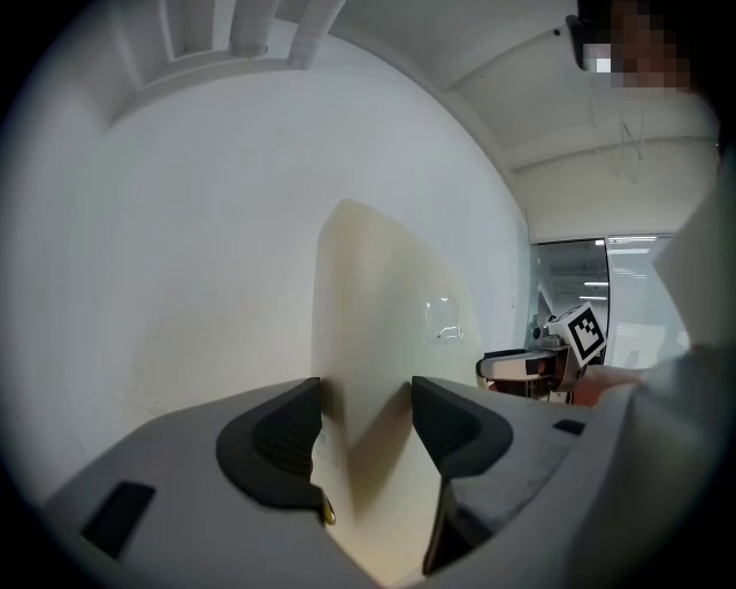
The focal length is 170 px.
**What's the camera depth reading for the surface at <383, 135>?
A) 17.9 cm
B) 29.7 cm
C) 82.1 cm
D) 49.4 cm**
D) 49.4 cm

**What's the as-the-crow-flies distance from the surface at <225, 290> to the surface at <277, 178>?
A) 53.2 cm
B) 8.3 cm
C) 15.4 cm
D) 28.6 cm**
D) 28.6 cm

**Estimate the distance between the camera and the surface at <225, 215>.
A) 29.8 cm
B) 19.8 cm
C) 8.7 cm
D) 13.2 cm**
A) 29.8 cm

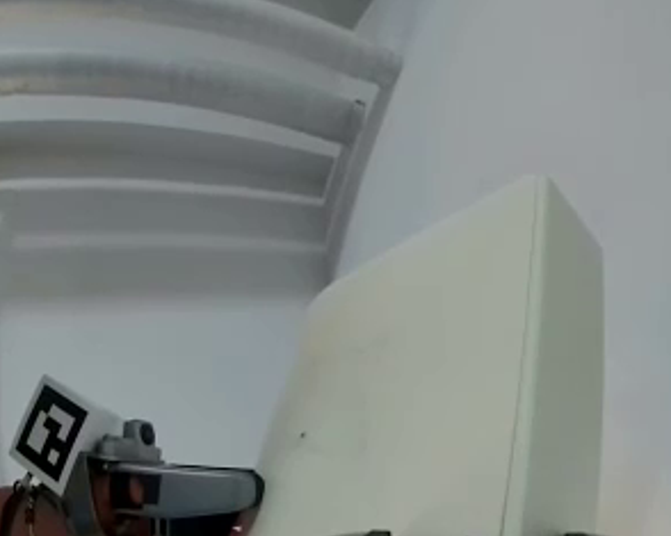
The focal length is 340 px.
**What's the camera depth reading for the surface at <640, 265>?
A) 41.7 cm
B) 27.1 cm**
B) 27.1 cm

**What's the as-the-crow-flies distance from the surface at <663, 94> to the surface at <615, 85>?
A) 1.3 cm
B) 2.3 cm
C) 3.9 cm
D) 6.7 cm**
D) 6.7 cm

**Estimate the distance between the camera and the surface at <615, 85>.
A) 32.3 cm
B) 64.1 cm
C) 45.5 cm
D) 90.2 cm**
A) 32.3 cm

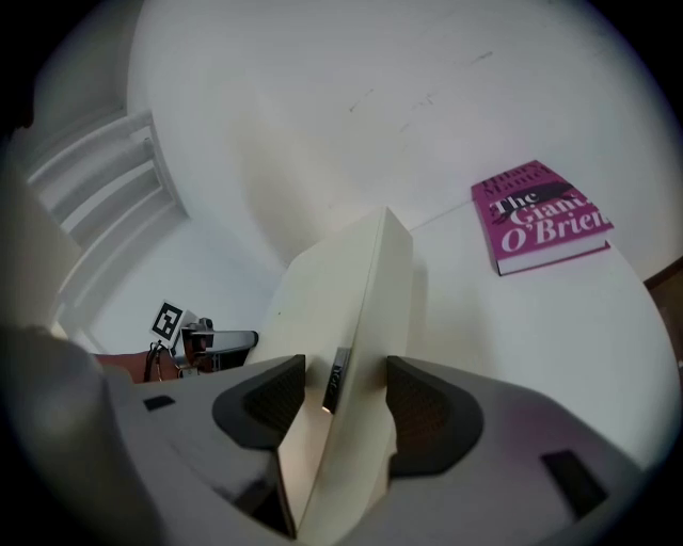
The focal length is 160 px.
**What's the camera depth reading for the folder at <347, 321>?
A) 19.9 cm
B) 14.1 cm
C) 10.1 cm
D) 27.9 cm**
C) 10.1 cm

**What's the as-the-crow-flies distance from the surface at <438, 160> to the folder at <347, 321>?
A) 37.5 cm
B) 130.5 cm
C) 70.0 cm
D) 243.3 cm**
A) 37.5 cm

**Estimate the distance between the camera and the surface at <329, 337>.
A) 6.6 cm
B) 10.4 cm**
B) 10.4 cm

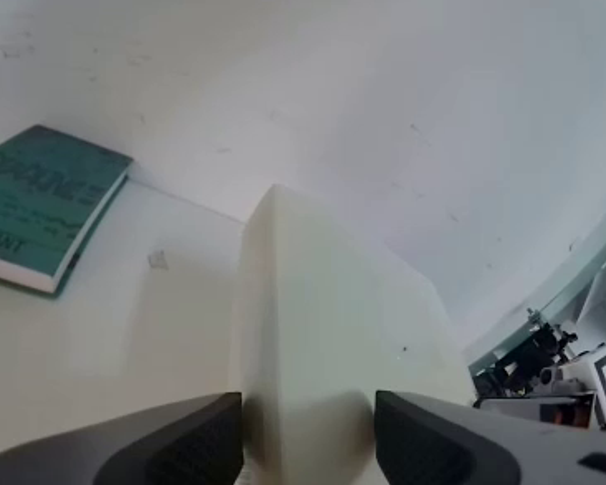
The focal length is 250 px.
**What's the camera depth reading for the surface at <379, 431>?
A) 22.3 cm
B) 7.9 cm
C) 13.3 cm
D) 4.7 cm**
B) 7.9 cm

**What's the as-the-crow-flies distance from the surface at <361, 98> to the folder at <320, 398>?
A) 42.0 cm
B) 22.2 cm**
A) 42.0 cm

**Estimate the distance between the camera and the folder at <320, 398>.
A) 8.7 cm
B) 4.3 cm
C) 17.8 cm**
A) 8.7 cm

